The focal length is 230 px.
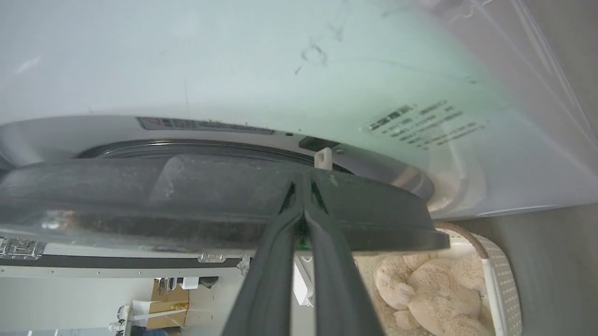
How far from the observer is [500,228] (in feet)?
1.386

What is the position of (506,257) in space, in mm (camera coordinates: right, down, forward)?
(355, 160, 378)

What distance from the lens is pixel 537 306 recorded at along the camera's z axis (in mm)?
360

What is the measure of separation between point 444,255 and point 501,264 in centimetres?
11.0

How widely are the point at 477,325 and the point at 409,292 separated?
112mm

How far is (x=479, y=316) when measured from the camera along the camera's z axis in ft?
1.241

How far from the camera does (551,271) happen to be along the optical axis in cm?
35.5

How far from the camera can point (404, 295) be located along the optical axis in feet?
1.388

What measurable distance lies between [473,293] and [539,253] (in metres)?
0.129

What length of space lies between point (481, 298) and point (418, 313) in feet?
0.369

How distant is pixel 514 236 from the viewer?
40.5 centimetres

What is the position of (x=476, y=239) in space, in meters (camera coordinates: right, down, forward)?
(0.264, 0.111, 0.333)

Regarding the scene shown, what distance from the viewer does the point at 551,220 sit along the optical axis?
0.368 meters

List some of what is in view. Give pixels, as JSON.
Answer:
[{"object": "door", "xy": [140, 201]}, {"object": "white latch hook", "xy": [323, 157]}, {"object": "machine", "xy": [233, 70]}]

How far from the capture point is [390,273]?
484 mm
